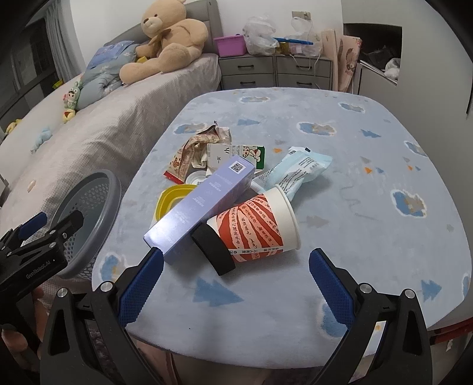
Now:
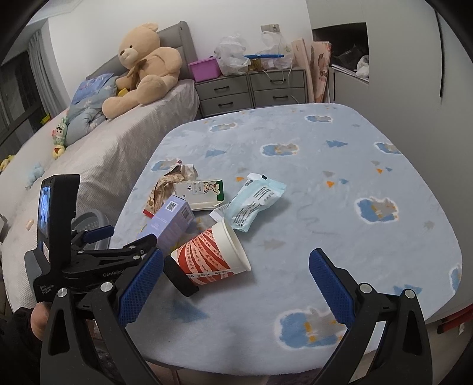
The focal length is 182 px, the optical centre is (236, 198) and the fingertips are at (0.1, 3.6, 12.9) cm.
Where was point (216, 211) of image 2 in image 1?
[255, 180]
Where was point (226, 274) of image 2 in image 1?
[275, 251]
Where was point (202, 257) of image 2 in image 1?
[253, 230]
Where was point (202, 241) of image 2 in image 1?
[253, 210]
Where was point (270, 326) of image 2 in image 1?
[313, 312]
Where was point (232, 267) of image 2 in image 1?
[285, 244]
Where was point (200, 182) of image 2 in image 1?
[240, 146]
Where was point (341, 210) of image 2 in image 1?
[380, 197]
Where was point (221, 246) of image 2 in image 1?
[279, 218]
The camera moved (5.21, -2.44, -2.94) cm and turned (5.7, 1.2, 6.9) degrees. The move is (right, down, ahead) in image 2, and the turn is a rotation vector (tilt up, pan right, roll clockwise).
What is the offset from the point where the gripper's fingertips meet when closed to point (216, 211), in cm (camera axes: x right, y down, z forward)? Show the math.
Match in image 1: (255, 180)
Lens distortion: small
With the camera's turn undone = (255, 180) rotated by (-5.7, -1.2, -6.9) degrees = (250, 196)
Shift in x = 250 - 216 = 34 px
Pixels from centre = 250 - 236 = 14 px
Depth = (focal length × move right - pixels from centre × move ahead) / shift = (182 × 5.21 - 14 × (-2.94)) / 34 = (948.22 - (-41.16)) / 34 = 989.38 / 34 = 29.1 cm
Right of the camera = (x - centre x) × depth / focal length = (216 - 236) × 29.1 / 182 = -3.2 cm
Down from the camera = (y - centre y) × depth / focal length = (211 - 198) × 29.1 / 182 = 2.1 cm
From the fingertips = (right, down, depth) - fingertips = (-3.2, 2.1, 29.1) - (0.1, 3.6, 12.9) = (-3.3, -1.5, 16.2) cm
Between the fingers? no
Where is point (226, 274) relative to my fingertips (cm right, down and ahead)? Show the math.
Match in image 1: (275, 251)
Lens distortion: small
With the camera's turn undone = (275, 251) rotated by (-5.7, -1.2, -6.9) degrees = (280, 266)
Shift in x = 280 - 226 = 54 px
Pixels from centre = 280 - 236 = 44 px
Depth = (focal length × move right - pixels from centre × move ahead) / shift = (182 × 5.21 - 44 × (-2.94)) / 54 = (948.22 - (-129.36)) / 54 = 1077.58 / 54 = 20.0 cm
Right of the camera ≈ -1.3 cm
Down from the camera ≈ 8.9 cm
From the fingertips = (right, down, depth) - fingertips = (-1.3, 8.9, 20.0) - (0.1, 3.6, 12.9) = (-1.4, 5.3, 7.1) cm
Between the fingers? no
